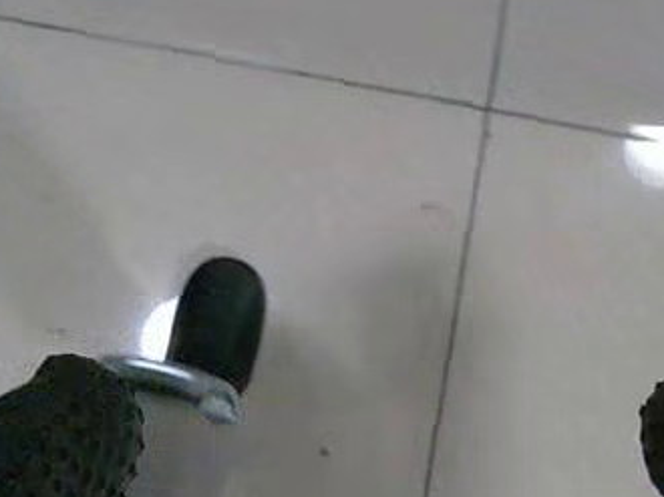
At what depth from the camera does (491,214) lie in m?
0.602

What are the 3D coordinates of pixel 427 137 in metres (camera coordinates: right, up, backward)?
(0.070, 0.081, -0.603)

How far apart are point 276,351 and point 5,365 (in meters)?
0.195

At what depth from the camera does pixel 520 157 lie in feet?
1.985

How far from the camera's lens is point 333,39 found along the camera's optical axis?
602mm

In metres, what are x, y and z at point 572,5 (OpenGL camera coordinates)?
(0.178, 0.180, -0.612)

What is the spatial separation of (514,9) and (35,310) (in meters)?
0.414

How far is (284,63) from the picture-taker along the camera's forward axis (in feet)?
1.969

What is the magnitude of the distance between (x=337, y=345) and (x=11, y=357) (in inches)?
9.27

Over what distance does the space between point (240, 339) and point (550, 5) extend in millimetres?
335

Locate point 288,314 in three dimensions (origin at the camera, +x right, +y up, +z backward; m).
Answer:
(-0.032, -0.049, -0.593)

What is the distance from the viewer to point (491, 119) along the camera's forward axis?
606 mm

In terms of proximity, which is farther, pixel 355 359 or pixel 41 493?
pixel 355 359

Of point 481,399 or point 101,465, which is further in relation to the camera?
point 481,399

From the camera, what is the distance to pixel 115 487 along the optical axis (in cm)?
9.0

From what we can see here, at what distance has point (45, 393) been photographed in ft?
0.277

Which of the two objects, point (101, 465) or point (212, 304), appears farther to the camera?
point (212, 304)

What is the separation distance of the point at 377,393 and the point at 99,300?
213 millimetres

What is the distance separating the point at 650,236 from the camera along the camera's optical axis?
60.5 cm

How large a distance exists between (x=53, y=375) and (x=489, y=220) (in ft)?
1.754

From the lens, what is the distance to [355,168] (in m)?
0.600
